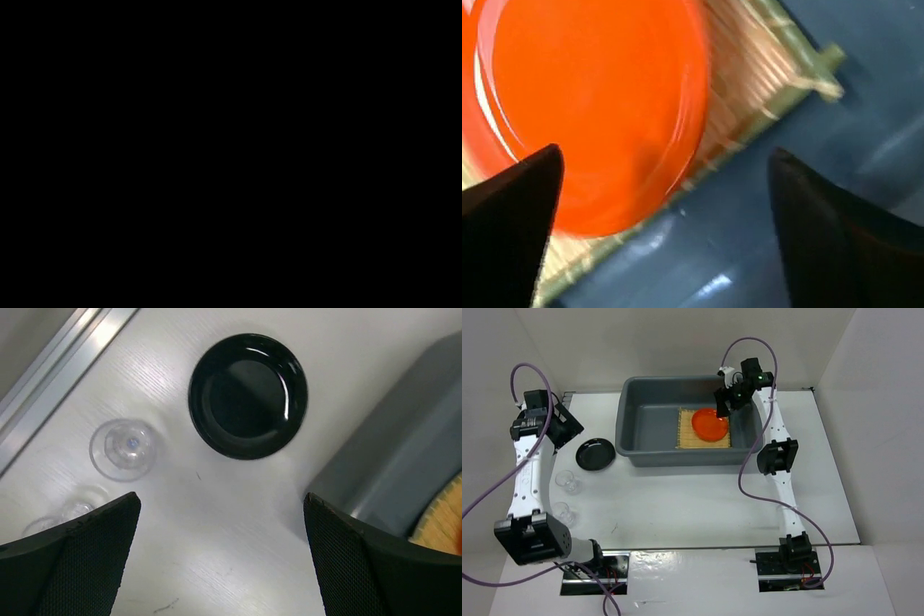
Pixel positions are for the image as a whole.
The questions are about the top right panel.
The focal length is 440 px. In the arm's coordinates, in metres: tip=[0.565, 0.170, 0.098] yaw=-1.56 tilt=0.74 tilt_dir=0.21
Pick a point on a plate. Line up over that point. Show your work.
Plate: at (576, 45)
Where the gripper would land: (685, 127)
Gap right in the picture ~ -0.053 m
Gap up in the picture ~ 0.034 m
Picture right, in the arm's axes = (cos(yaw), sin(yaw)) = (cos(-1.56), sin(-1.56)) = (0.011, -1.000)
Picture up, in the arm's axes = (-sin(yaw), cos(yaw)) = (1.000, 0.011)
Move = gap right * picture right + gap up * picture up = -0.053 * (0.011, -1.000) + 0.034 * (1.000, 0.011) = (0.033, 0.053) m
Target = tip + move = (0.565, 0.170) + (0.033, 0.053) = (0.598, 0.223) m
Length of the move = sqrt(0.033**2 + 0.053**2) = 0.062 m
Lined up to begin with (within 0.02 m)? 0.062 >= 0.02, so no
